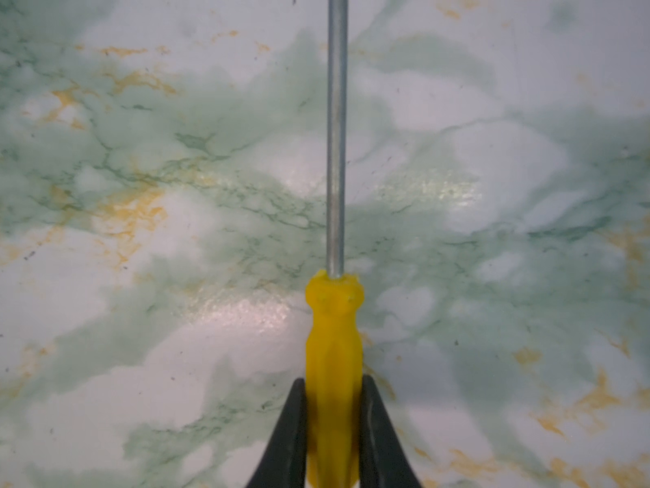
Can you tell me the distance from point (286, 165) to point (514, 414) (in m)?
0.13

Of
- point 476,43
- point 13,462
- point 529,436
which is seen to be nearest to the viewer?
point 476,43

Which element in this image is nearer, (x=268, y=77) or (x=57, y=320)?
(x=268, y=77)

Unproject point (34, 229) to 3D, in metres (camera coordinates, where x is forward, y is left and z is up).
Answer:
(0.116, 0.125, 0.006)

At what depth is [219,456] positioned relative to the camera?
0.416 feet

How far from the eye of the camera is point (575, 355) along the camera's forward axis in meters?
0.11

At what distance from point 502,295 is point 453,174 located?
0.155 ft

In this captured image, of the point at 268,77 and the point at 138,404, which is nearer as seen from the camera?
the point at 268,77

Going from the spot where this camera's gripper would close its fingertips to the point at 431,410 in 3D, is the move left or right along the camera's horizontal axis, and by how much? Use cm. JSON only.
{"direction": "right", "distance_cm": 4.7}

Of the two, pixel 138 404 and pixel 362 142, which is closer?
pixel 362 142

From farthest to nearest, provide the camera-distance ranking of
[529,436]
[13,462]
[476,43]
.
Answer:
[13,462]
[529,436]
[476,43]

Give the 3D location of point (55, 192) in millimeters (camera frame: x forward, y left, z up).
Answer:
(112, 113, 20)

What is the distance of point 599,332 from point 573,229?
0.04 m

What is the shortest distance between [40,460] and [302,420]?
0.523 ft

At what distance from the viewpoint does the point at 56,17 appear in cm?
10.1

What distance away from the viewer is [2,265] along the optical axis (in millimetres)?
120

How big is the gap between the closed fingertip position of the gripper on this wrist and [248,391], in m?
0.04

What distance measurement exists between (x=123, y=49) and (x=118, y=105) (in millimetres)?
20

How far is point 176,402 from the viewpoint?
0.407 feet

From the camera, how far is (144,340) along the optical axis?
120mm

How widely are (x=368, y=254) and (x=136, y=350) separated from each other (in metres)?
0.11

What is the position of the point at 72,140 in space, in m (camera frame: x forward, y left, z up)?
(0.108, 0.103, 0.039)

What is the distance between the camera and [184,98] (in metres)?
0.10

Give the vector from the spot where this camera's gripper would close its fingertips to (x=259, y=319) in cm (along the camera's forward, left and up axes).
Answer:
(1.9, 2.5, 1.9)

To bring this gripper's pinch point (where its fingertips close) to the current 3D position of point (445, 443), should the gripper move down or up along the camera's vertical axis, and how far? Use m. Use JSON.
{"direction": "down", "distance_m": 0.030}

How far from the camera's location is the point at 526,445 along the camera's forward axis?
11.6 centimetres

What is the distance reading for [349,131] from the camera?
10.1cm
